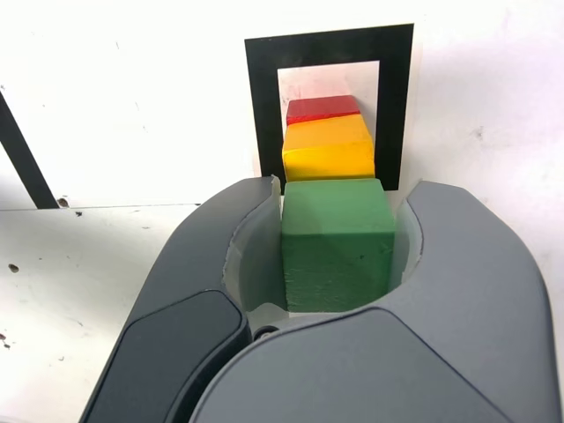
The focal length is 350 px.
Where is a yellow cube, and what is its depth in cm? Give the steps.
Position in the image: (326, 149)
Opposite edges: (283, 150), (372, 145)
Apparent span = √((372 - 283)² + (150 - 145)²) = 89 px
Actual span ≈ 3.9 cm
Depth = focal length · actual span / apparent span = 350 · 3.9 / 89 = 15.3 cm
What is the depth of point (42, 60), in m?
0.218
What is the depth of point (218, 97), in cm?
22.2
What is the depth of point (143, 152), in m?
0.247
